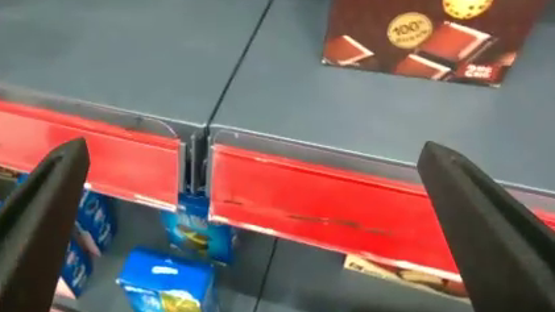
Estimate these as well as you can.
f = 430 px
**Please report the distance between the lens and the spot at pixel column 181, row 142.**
about 209mm

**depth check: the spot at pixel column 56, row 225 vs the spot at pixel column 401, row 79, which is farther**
the spot at pixel column 401, row 79

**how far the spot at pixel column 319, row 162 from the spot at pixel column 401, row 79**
about 67mm

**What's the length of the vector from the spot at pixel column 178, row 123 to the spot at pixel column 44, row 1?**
about 164mm

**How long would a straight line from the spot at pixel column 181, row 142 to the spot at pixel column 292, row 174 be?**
about 57mm

